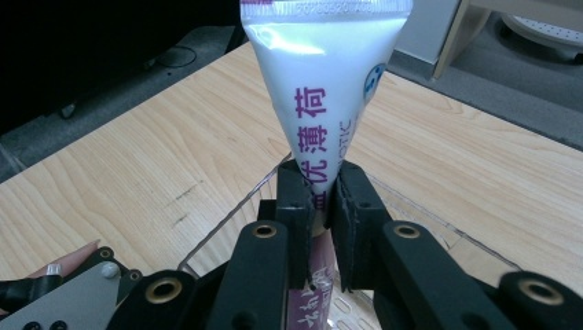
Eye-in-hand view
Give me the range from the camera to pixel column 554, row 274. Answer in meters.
It's 0.219 meters away.
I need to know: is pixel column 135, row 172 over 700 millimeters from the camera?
no
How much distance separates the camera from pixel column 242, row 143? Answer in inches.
Around 12.3 inches.
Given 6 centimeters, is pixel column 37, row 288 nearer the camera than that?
no
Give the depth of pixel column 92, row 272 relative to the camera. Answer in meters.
Depth: 0.114 meters.
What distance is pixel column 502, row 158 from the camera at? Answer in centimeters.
Depth: 28.7 centimeters.
